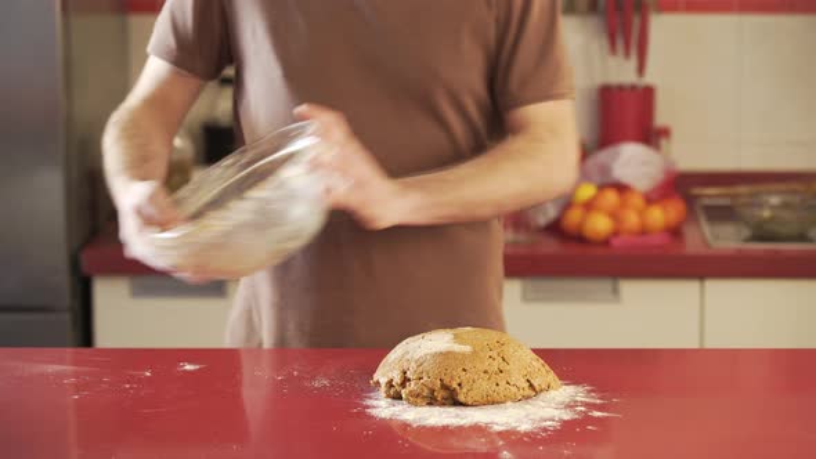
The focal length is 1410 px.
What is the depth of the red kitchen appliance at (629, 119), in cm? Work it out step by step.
Endpoints: (625, 84), (625, 141)
Actual size ≈ 12.7 cm
Size in the image = 141 - 84 = 57 px
Distance = focal length * actual size / size in the image = 1410 * 12.7 / 57 = 314.2 cm
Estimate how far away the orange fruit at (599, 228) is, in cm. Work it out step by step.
Endpoints: (581, 226), (615, 226)
Actual size ≈ 6.6 cm
Size in the image = 615 - 581 = 34 px
Distance = focal length * actual size / size in the image = 1410 * 6.6 / 34 = 273.7 cm
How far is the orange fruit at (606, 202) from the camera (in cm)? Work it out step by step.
Endpoints: (589, 203), (620, 203)
Actual size ≈ 6.3 cm
Size in the image = 620 - 589 = 31 px
Distance = focal length * actual size / size in the image = 1410 * 6.3 / 31 = 286.5 cm
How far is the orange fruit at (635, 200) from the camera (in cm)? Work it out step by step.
Endpoints: (621, 192), (646, 203)
Actual size ≈ 5.6 cm
Size in the image = sqrt((646 - 621)^2 + (203 - 192)^2) = 27 px
Distance = focal length * actual size / size in the image = 1410 * 5.6 / 27 = 292.4 cm
